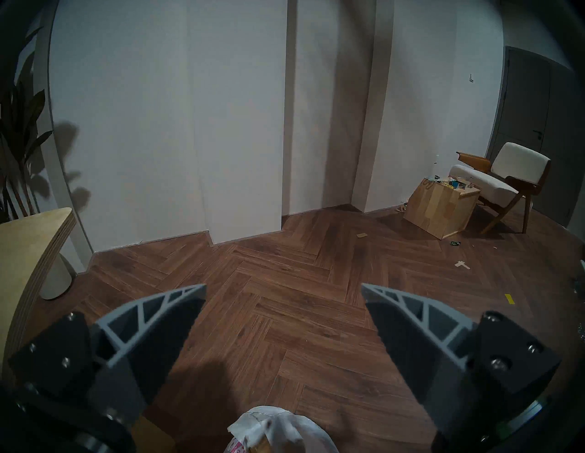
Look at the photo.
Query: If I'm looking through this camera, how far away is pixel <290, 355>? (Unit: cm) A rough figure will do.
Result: 83 centimetres
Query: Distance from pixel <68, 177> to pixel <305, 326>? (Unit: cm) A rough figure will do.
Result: 152 centimetres
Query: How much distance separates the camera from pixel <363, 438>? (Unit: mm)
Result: 568 millimetres
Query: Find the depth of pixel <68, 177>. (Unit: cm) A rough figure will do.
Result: 105 centimetres
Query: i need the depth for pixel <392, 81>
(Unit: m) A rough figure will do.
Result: 1.44 metres
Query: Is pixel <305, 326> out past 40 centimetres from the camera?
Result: Yes
